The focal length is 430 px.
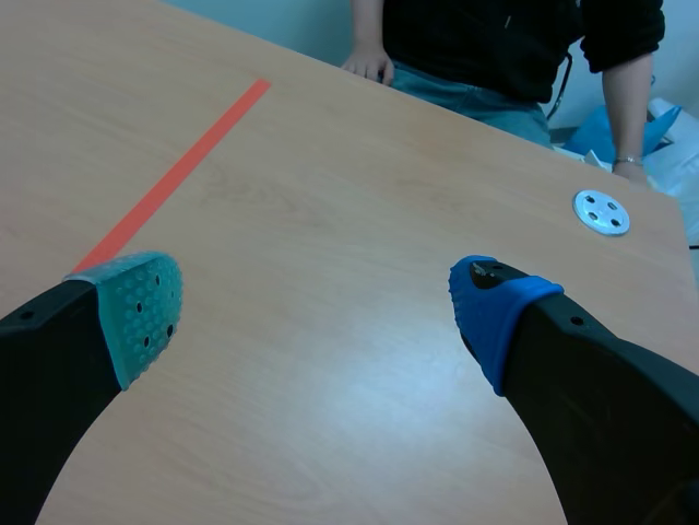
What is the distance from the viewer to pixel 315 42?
1.067 m

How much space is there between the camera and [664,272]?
0.511 metres

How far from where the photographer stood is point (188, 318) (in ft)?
1.170

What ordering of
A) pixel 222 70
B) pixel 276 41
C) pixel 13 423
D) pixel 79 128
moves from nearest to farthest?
pixel 13 423
pixel 79 128
pixel 222 70
pixel 276 41

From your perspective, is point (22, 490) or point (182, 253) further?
point (182, 253)

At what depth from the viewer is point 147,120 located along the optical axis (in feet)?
1.570

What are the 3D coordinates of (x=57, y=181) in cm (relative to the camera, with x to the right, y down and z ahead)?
(-29.0, -7.7, 40.8)

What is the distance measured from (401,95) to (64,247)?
1.504ft

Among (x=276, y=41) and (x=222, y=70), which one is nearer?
(x=222, y=70)

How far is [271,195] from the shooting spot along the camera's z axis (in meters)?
0.453

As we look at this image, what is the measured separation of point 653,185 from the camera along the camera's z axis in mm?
1640

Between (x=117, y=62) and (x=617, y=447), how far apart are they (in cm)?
63.3

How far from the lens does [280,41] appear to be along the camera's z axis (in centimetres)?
107.0

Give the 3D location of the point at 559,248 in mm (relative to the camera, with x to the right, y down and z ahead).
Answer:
(237, -13, 496)

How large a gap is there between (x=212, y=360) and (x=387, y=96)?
43.5cm

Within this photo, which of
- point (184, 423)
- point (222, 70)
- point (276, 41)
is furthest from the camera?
point (276, 41)

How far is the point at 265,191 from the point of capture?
0.454 meters

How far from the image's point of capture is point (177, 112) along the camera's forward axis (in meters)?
0.497

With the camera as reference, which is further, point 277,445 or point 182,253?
point 182,253

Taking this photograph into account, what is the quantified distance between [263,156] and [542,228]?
0.338 metres

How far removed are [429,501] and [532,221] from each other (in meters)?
0.341

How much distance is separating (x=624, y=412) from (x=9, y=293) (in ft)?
1.376

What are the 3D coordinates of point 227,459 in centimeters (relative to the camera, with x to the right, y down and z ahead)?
(-9.2, 14.2, 30.2)
